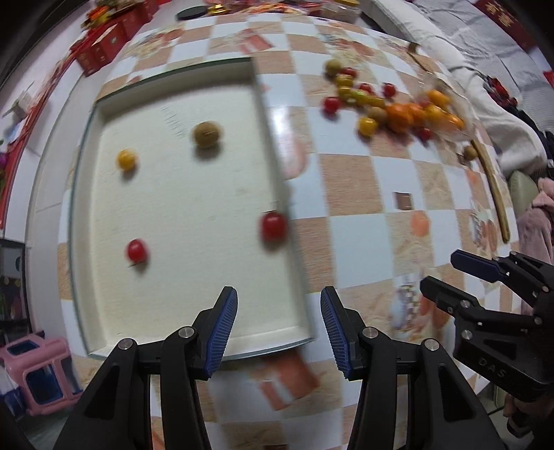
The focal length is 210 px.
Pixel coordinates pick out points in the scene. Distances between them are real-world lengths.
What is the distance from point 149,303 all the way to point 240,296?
0.286 ft

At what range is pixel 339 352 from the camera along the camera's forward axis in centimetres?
7.5

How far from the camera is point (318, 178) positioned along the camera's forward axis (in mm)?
200

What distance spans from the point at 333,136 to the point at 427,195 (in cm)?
13.5

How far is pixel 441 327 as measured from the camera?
188 millimetres

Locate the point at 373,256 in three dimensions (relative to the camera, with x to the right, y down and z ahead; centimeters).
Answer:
(9.2, 2.0, 19.3)

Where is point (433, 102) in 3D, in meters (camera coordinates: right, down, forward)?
(0.248, -0.214, 0.225)

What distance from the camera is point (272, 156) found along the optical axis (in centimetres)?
18.0

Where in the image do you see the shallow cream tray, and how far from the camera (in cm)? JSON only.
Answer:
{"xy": [289, 222], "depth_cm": 16.1}

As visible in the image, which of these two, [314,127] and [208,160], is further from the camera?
[314,127]

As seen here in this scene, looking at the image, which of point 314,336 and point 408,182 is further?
point 408,182

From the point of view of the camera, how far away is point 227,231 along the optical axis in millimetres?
180

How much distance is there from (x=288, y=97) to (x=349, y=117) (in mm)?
76

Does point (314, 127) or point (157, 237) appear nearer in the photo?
point (157, 237)

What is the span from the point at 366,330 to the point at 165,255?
0.168 m

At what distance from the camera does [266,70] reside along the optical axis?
0.728 feet

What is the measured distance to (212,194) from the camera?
0.184 meters

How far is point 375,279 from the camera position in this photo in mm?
190
